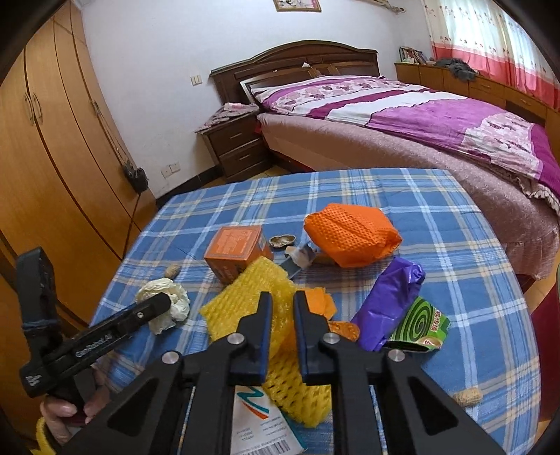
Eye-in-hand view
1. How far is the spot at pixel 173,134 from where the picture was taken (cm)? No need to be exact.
around 151 centimetres
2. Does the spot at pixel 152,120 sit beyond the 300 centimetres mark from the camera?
nope
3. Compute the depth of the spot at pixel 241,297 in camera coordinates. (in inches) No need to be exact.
around 6 inches
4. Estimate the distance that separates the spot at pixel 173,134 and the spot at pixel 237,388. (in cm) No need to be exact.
around 195 centimetres
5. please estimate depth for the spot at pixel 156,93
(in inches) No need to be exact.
around 49 inches
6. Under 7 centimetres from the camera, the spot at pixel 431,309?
nope
